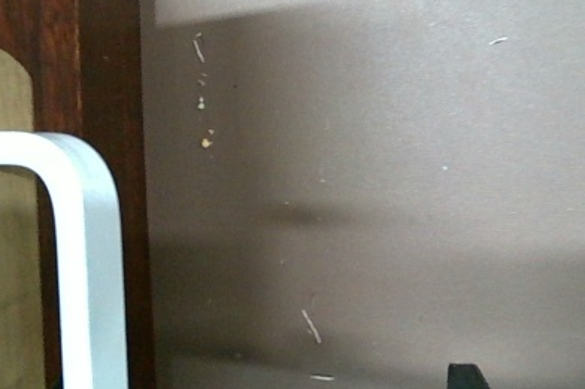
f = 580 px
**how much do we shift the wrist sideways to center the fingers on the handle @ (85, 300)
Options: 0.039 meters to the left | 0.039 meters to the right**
0.039 meters to the left

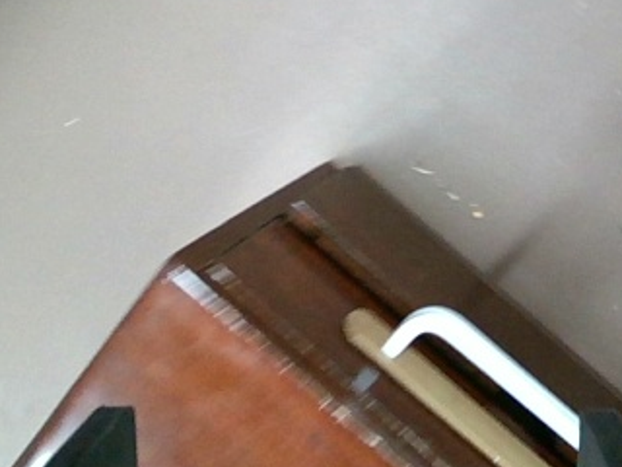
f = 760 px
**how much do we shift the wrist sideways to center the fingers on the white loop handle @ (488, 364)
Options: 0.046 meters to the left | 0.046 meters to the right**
0.046 meters to the right

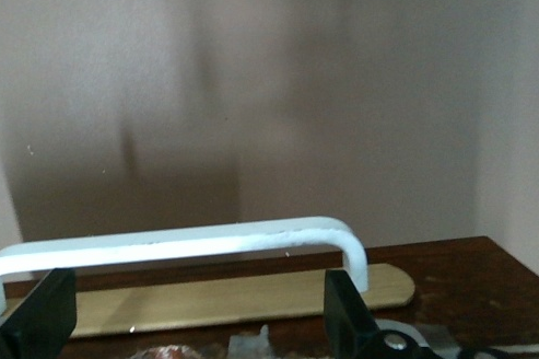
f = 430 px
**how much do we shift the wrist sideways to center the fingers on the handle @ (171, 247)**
0.013 meters to the left.

